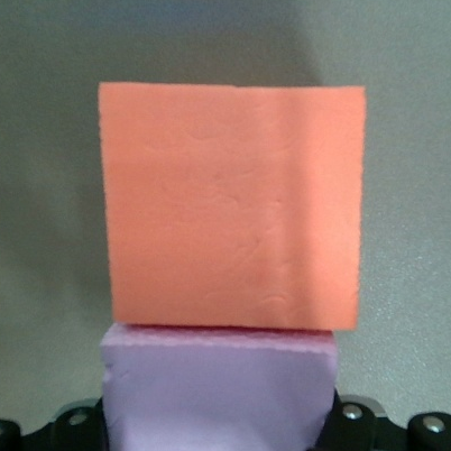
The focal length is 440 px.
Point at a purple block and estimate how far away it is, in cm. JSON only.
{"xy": [215, 403], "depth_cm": 10.6}
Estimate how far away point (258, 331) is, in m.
0.109
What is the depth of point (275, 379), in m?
0.105
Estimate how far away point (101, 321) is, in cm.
17.2
